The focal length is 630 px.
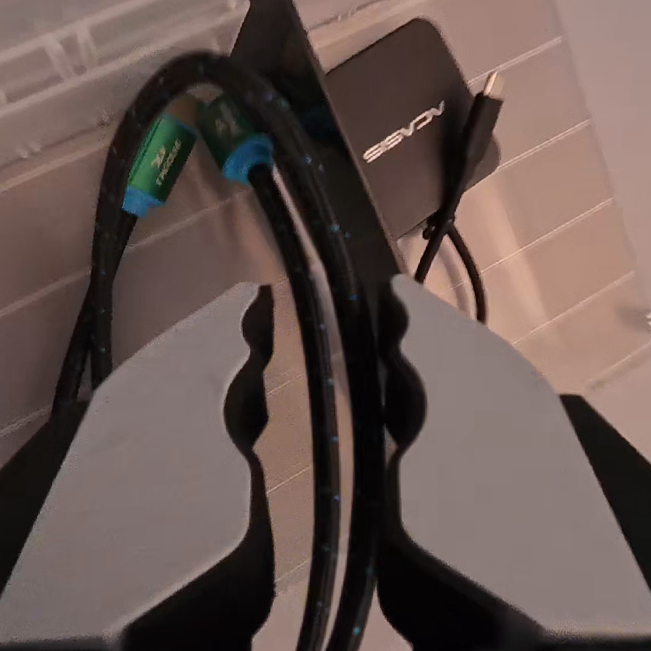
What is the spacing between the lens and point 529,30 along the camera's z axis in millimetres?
244

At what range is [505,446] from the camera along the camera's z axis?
8.6cm

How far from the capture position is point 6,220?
7.91 inches

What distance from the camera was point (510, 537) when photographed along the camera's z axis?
0.239ft

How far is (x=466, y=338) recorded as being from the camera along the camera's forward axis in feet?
0.36

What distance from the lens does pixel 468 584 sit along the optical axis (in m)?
0.07

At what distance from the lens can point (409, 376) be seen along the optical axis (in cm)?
10.0

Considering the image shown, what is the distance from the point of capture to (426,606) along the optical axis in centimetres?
7.0
